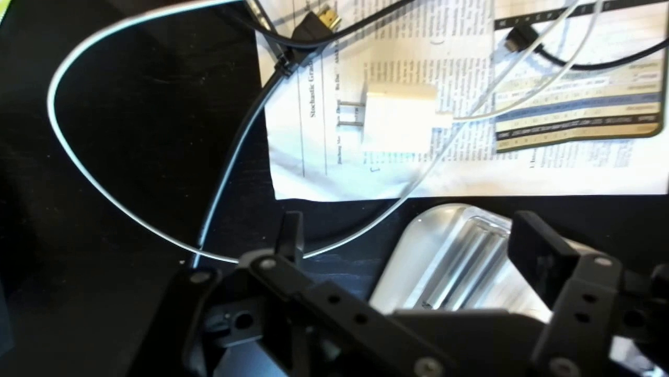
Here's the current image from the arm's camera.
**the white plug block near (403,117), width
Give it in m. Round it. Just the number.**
0.06

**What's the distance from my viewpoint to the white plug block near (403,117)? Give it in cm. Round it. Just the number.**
26

